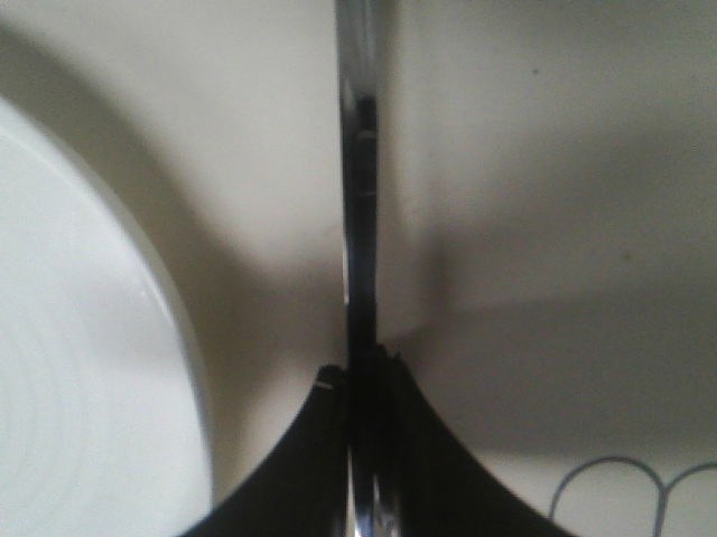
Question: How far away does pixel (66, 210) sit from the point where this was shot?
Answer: 0.126 m

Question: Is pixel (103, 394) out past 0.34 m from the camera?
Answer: no

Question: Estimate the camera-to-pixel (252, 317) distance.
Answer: 0.131 m

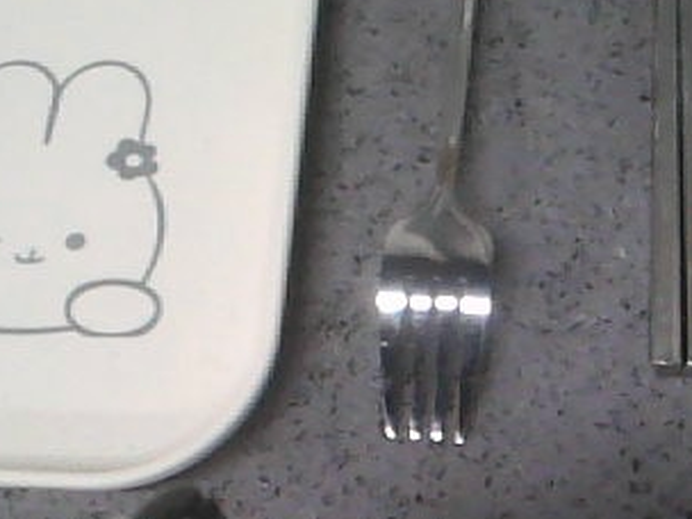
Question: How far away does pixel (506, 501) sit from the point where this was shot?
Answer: 0.228 m

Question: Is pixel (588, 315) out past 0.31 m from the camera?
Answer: no

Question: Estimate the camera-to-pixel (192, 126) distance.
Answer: 0.271 m

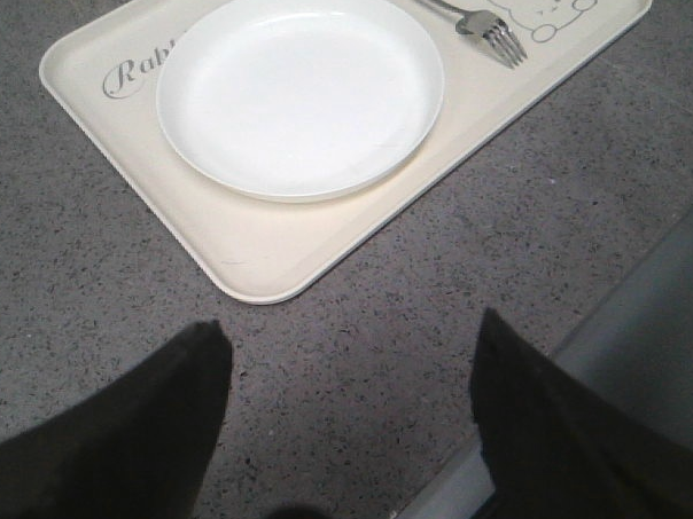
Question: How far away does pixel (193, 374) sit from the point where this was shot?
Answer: 0.101 m

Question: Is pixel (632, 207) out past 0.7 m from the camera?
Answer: no

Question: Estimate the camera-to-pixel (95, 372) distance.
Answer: 0.296 m

